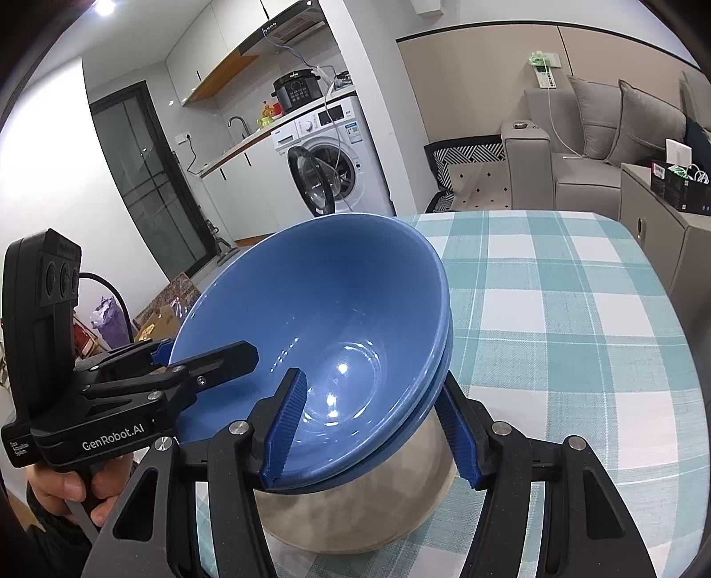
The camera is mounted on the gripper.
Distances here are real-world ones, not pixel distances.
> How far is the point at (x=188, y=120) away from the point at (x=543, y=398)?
121.2 inches or so.
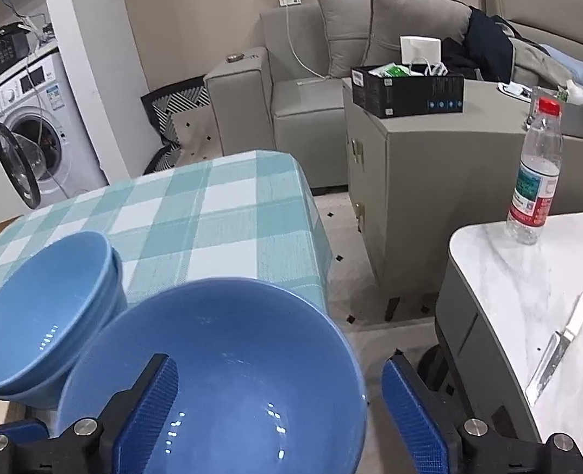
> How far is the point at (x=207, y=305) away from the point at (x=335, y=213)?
39.5 inches or so.
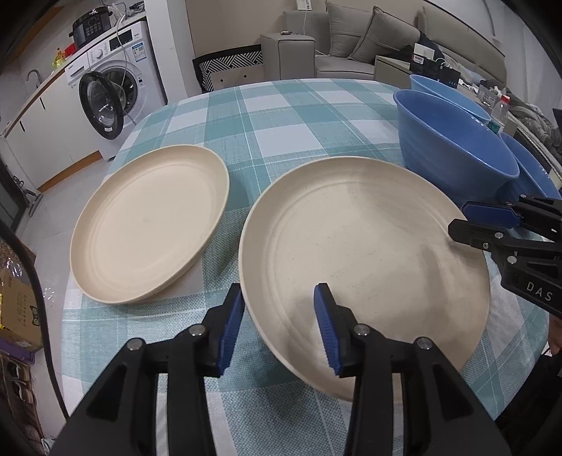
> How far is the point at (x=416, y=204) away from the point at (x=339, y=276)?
4.3 inches or so.
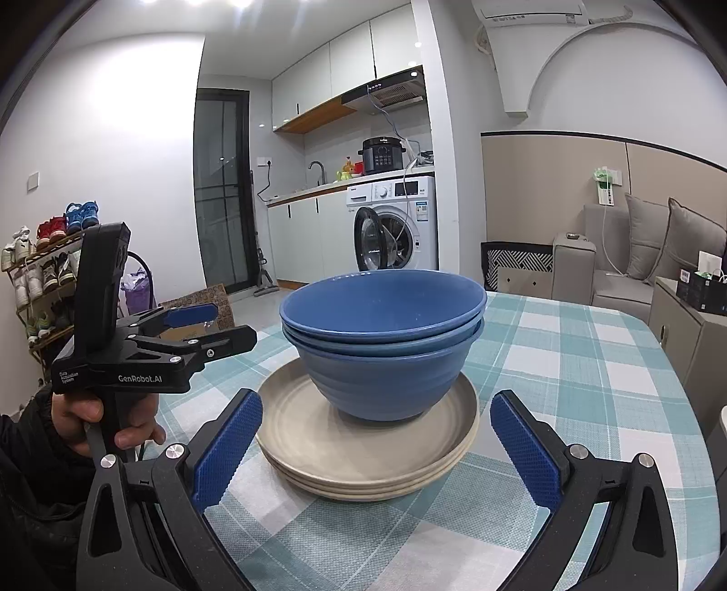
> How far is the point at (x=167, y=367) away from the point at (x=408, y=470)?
6.8 inches or so.
